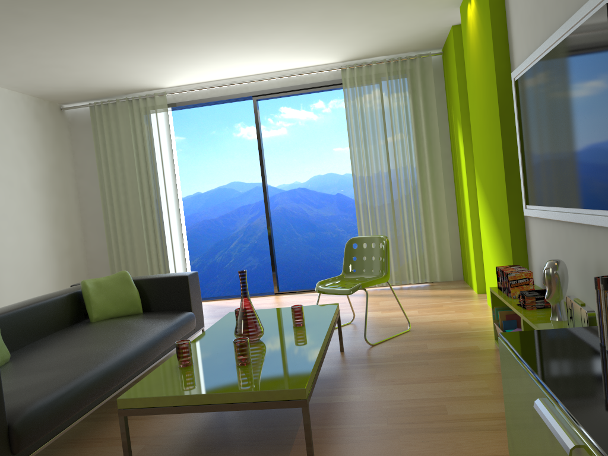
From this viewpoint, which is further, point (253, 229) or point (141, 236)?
point (253, 229)

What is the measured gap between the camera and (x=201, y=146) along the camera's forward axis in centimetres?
1228

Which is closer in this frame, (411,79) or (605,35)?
(605,35)

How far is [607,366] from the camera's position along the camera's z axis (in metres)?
1.34

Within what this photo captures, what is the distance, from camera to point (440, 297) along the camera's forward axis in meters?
5.27

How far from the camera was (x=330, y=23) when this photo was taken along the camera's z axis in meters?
4.66

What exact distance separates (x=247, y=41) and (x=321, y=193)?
25.3 ft

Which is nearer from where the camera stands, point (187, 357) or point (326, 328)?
point (187, 357)

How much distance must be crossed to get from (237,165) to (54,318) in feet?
29.8

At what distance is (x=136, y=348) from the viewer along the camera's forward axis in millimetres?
3130

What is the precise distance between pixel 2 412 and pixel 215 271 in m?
10.4

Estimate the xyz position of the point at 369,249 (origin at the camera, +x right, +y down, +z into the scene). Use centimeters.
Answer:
(53, 18, 430)

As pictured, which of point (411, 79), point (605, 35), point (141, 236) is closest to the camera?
point (605, 35)

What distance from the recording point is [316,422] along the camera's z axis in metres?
2.59

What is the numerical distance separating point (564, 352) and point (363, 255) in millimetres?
2868

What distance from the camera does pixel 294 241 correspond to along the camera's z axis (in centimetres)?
1260

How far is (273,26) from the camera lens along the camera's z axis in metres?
4.57

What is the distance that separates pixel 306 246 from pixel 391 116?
693 centimetres

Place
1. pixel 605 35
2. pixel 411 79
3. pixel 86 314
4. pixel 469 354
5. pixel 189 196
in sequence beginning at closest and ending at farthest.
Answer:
pixel 605 35 < pixel 469 354 < pixel 86 314 < pixel 411 79 < pixel 189 196

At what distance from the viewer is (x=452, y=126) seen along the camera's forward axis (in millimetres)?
5730

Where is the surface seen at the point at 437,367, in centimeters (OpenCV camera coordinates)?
(81, 85, 319)

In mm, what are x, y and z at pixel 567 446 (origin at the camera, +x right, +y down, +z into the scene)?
(520, 431, 1037)

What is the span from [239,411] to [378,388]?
78cm
